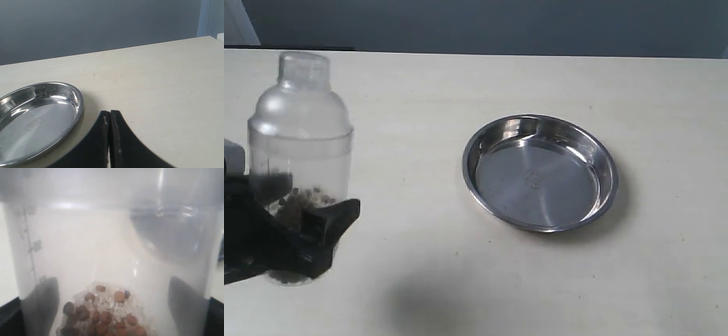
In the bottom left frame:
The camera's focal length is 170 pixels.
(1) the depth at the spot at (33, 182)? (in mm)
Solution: It's roughly 315 millimetres from the lens.
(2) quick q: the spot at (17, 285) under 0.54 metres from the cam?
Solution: yes
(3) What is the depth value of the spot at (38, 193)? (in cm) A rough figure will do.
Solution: I'd say 32 centimetres.
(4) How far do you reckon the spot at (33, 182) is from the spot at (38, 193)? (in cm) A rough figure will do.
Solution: It's about 2 centimetres.
